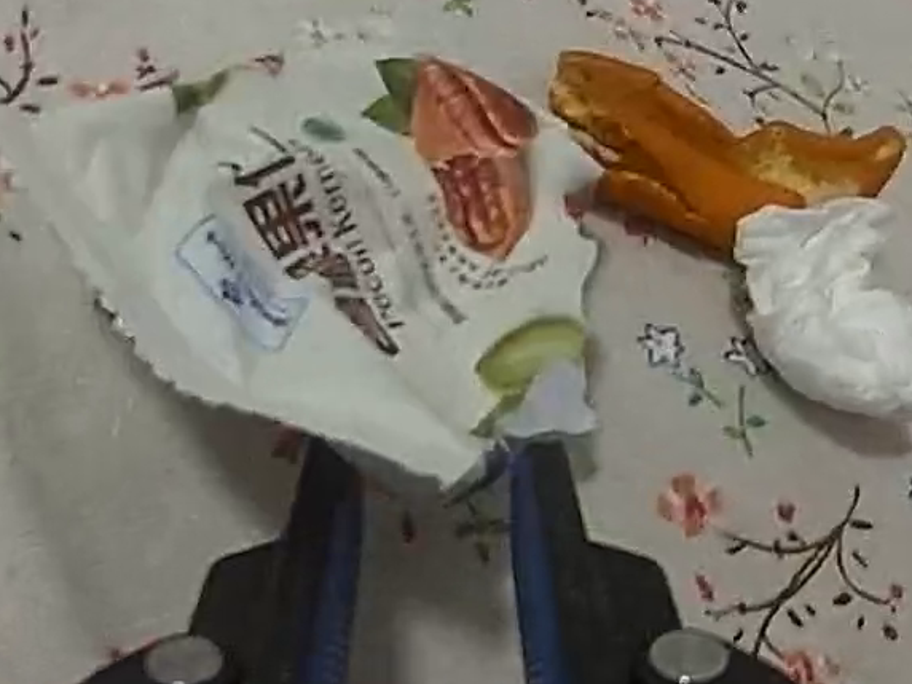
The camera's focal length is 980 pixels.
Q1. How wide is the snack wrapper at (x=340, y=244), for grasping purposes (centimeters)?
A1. 8.1cm

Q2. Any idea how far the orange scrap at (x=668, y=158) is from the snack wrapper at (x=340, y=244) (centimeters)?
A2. 7.5cm

